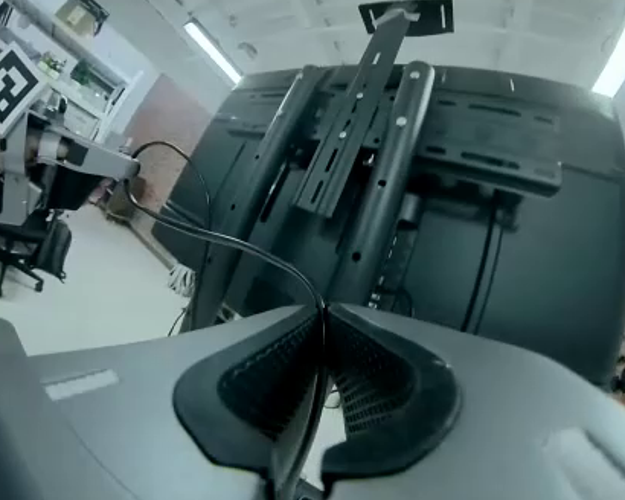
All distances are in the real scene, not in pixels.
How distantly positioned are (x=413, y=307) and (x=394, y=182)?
194 mm

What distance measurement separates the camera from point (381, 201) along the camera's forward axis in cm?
25.4

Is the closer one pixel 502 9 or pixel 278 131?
pixel 278 131

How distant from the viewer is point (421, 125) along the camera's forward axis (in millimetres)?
258

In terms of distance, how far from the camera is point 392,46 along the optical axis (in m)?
0.328

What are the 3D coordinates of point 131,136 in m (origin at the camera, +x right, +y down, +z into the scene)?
(-4.994, -2.780, 4.829)

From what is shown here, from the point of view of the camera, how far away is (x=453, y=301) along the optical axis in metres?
0.315

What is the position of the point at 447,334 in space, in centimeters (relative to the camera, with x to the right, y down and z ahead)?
(4.8, 3.3, 7.8)

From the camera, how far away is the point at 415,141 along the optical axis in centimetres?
25.6

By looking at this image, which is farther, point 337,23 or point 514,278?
point 337,23

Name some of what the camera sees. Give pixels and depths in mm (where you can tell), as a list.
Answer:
- cable (226, 243)
- mounting bracket (357, 128): 333 mm

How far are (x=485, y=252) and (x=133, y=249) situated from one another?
428.5cm

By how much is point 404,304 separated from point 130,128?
304.26 inches

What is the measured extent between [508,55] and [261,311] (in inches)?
79.21

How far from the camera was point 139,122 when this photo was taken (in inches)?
189.94

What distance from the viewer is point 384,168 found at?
0.844 ft

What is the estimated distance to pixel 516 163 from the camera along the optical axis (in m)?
0.227
